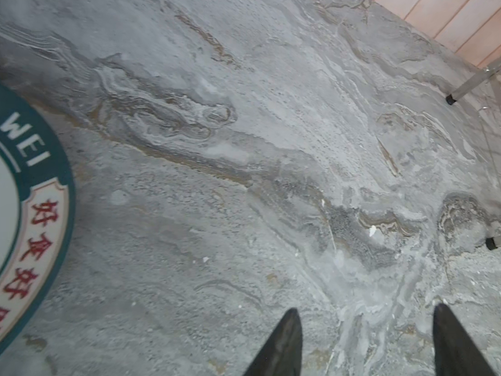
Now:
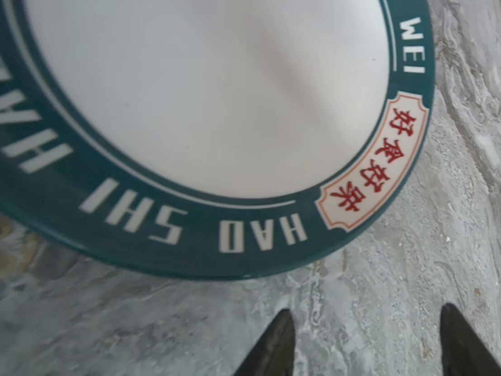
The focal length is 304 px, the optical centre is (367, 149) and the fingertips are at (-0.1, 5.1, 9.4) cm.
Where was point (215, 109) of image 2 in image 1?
out of view
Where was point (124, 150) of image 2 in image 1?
out of view
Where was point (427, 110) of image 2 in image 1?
[66, 185]
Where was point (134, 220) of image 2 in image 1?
out of view
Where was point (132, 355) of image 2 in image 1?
out of view
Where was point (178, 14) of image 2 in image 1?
out of view
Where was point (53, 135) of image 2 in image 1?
out of view
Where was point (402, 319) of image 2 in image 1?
[171, 362]
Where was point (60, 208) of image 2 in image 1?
out of view
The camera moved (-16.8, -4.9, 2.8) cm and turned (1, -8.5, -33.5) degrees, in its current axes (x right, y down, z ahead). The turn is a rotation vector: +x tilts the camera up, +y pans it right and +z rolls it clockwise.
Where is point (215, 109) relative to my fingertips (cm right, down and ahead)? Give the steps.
Match in image 1: out of view, so can't triangulate
Depth by eye ≈ 12.5 cm
Right of the camera = (x − centre x) × depth / focal length = (215 − 367) × 12.5 / 304 = -6.2 cm
Down from the camera = (y − centre y) × depth / focal length = (109 − 149) × 12.5 / 304 = -1.6 cm
From the fingertips = (right, down, depth) − fingertips = (-6.2, -1.6, 12.5) − (-0.1, 5.1, 9.4) = (-6.1, -6.7, 3.1) cm
Between the fingers? no
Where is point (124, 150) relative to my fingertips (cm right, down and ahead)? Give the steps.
Match in image 1: out of view, so can't triangulate
Depth by eye ≈ 10.4 cm
Right of the camera = (x − centre x) × depth / focal length = (124 − 367) × 10.4 / 304 = -8.3 cm
Down from the camera = (y − centre y) × depth / focal length = (150 − 149) × 10.4 / 304 = 0.0 cm
From the fingertips = (right, down, depth) − fingertips = (-8.3, 0.0, 10.4) − (-0.1, 5.1, 9.4) = (-8.2, -5.1, 1.0) cm
Between the fingers? no
